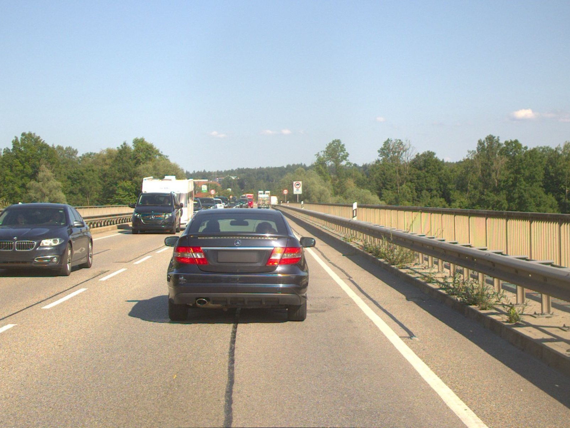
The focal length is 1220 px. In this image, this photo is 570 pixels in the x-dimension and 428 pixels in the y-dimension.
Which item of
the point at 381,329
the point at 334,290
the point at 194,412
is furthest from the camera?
the point at 334,290

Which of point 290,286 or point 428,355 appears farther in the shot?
point 290,286

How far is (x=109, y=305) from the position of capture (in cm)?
1818

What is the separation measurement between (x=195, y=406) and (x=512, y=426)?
2.40 metres

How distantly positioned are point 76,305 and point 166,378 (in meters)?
7.79

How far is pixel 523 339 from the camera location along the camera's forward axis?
12382mm

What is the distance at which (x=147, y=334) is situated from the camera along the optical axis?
14276 millimetres

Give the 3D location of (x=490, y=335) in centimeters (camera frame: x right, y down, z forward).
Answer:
(233, 137, 1389)

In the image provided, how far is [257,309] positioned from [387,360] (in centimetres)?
216

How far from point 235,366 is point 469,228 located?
1558 centimetres

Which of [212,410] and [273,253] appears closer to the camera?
[212,410]

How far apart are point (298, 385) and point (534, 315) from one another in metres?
5.12

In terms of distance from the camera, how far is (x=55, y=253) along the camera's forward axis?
23.6m

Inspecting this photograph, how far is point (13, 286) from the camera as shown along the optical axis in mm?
22201

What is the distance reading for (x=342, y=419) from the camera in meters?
8.84

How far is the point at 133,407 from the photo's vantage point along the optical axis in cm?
921

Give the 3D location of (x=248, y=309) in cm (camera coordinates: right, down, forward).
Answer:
(-40, 105, 1356)

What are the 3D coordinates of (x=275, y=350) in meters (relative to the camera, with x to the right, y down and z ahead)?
(-0.10, 1.41, 12.68)

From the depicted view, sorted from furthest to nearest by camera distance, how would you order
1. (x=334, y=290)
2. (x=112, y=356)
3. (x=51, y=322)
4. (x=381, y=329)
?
(x=334, y=290) > (x=51, y=322) > (x=381, y=329) > (x=112, y=356)

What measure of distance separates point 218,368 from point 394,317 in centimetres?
549

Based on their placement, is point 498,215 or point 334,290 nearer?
point 334,290

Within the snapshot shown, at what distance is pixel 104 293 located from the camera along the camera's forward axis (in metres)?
20.6

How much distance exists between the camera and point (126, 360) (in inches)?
472
